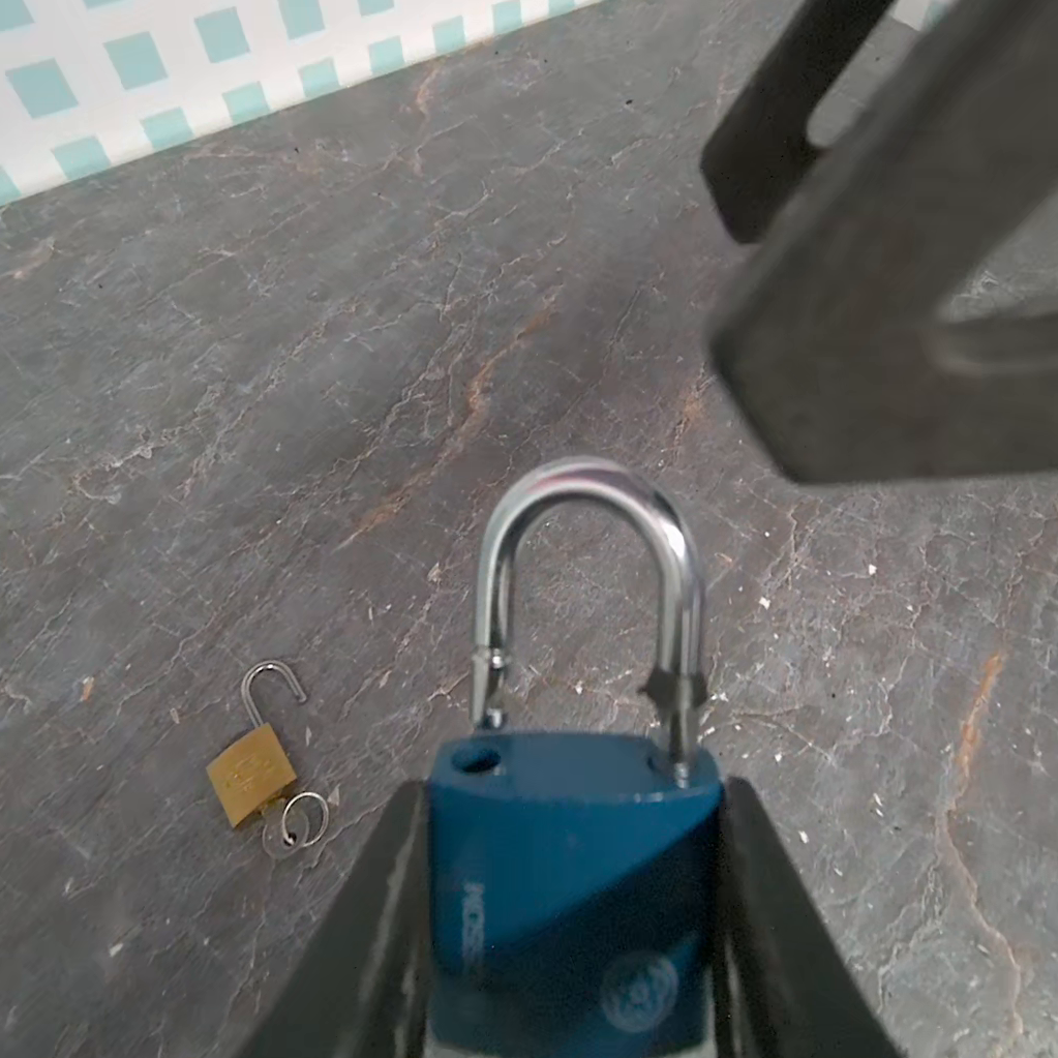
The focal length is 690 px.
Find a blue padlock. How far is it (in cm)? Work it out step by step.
Pixel: (575, 821)
Edges: (435, 761), (714, 761)
Apparent size = 714 - 435 = 279 px
Actual size ~ 3.7 cm
Distance = focal length * actual size / apparent size = 690 * 3.7 / 279 = 9.2 cm
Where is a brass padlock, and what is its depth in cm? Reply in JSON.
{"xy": [251, 774], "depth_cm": 25.1}
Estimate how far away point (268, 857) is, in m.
0.245
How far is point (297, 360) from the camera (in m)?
0.376
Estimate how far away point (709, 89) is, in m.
0.540
